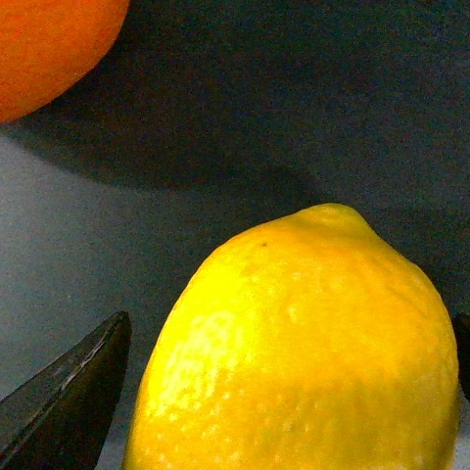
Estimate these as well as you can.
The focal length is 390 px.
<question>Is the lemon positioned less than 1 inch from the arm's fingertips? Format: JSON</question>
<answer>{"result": false}</answer>
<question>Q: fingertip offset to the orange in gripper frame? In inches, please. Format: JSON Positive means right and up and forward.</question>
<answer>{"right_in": -2.2, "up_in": 2.5, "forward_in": 0.5}</answer>
